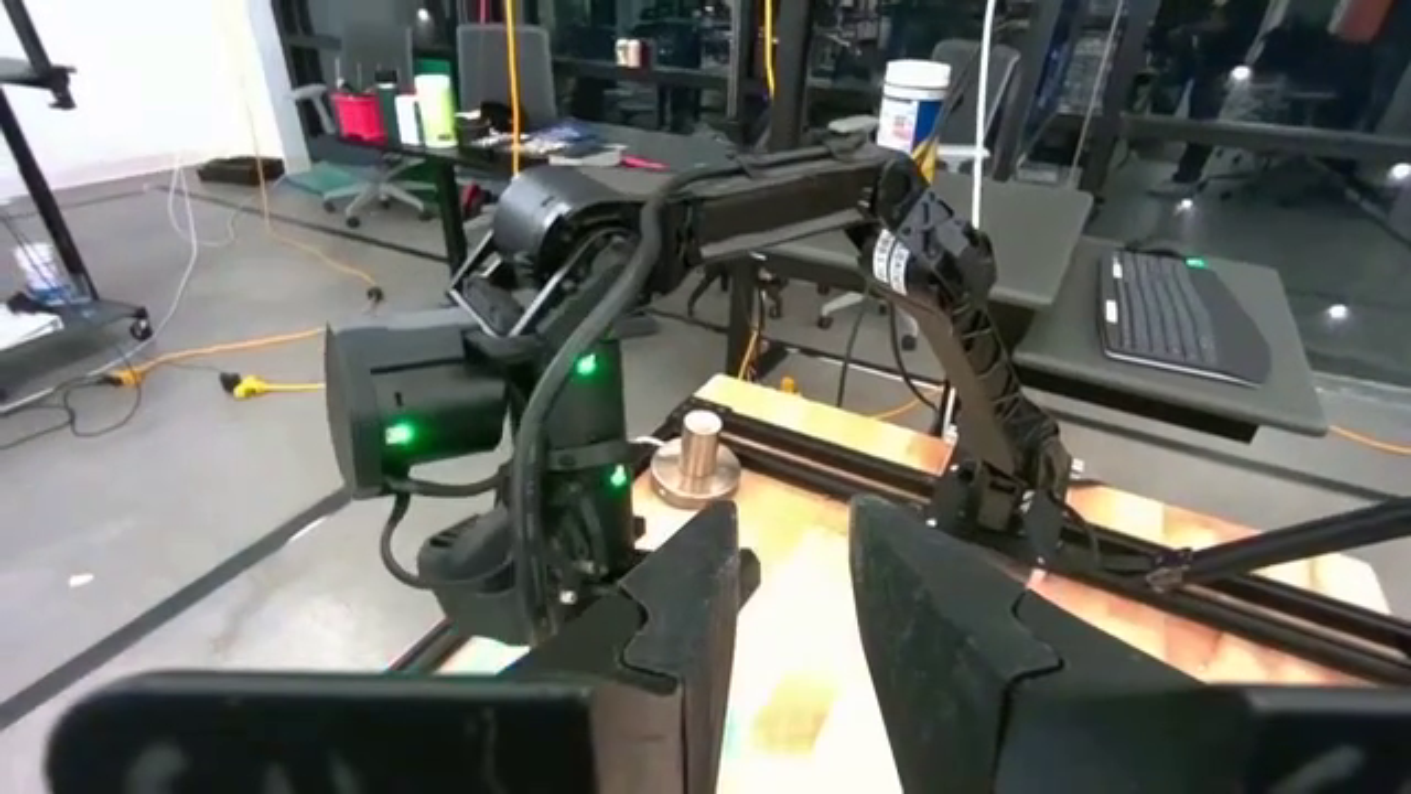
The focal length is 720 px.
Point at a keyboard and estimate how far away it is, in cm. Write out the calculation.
Position in the image: (1178, 327)
Opposite edges: (1099, 300), (1255, 327)
Span in the image = √((1255 - 1099)² + (327 - 300)²) = 158 px
Physical span ≈ 21.9 cm
Distance = focal length · physical span / span in the image = 720 · 21.9 / 158 = 99.8 cm
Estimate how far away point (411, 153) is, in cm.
242.7
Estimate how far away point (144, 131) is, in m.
4.108
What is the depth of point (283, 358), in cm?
278.9
